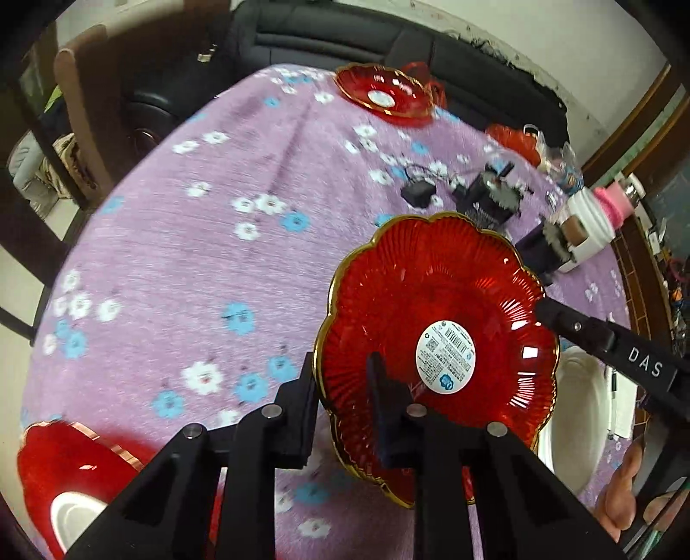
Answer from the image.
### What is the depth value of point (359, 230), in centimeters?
22.9

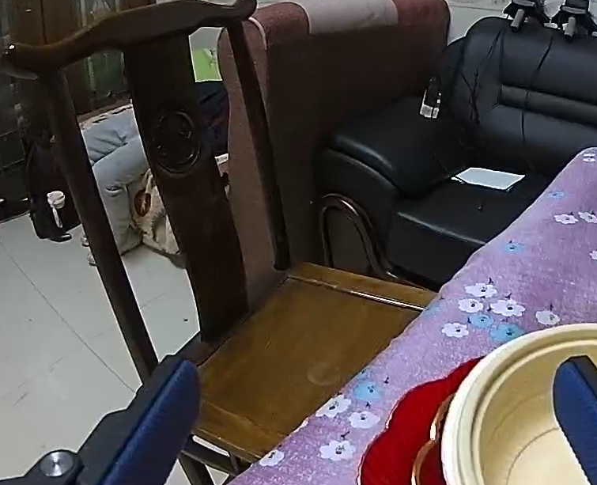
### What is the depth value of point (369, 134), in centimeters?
140.8

